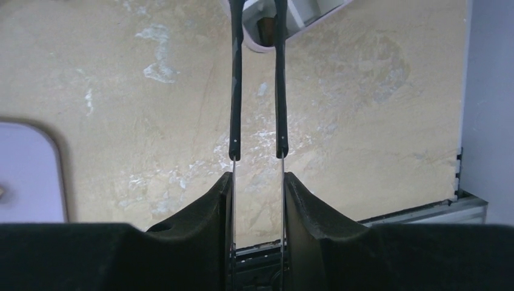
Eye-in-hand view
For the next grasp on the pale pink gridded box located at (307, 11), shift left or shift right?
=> Right.
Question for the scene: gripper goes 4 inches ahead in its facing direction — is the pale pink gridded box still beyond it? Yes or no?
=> Yes.
